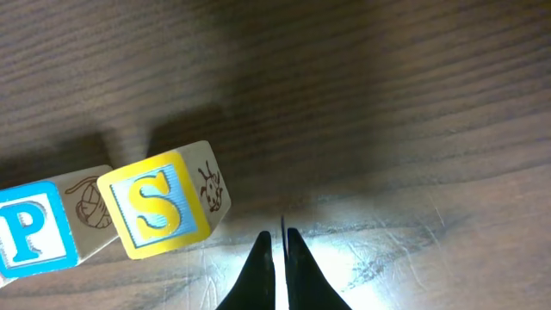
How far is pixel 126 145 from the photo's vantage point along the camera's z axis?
0.116 m

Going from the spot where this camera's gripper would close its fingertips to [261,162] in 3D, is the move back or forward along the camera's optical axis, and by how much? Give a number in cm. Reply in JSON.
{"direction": "forward", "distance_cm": 1.8}

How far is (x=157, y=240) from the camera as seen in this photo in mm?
88

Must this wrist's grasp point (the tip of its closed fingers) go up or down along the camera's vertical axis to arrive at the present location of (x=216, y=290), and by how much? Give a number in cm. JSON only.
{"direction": "down", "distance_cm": 2.5}

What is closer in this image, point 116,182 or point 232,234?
point 116,182

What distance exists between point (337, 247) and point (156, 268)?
7.9 cm

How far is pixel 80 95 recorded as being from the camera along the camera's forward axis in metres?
0.114

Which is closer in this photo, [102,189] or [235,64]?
[102,189]

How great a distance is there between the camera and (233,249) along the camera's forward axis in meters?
0.118

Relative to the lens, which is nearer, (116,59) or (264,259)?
(264,259)

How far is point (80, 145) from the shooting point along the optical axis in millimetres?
117

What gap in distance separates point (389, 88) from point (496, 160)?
1.95 inches

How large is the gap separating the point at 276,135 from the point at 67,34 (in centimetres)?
9.4

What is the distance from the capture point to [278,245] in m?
0.081

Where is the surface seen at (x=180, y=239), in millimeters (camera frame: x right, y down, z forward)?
(-29, 27, 88)

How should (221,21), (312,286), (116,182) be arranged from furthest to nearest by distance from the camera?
1. (221,21)
2. (116,182)
3. (312,286)

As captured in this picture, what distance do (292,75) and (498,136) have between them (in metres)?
0.082

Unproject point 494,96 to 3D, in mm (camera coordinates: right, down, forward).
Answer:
(83, -21, 103)

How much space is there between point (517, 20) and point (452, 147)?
0.050 meters

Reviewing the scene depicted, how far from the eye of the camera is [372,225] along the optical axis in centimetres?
11.3

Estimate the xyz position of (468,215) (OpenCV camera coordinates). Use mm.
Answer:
(77, 24, 109)

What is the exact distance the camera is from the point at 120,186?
0.086 m

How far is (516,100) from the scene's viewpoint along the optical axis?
0.103 metres

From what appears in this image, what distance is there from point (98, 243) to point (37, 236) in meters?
0.018

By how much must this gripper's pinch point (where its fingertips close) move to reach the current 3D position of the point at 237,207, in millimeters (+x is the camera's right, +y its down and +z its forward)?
(-15, -12, 21)

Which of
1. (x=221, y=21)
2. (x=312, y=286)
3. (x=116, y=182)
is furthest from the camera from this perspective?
(x=221, y=21)

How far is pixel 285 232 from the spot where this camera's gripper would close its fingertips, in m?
0.022
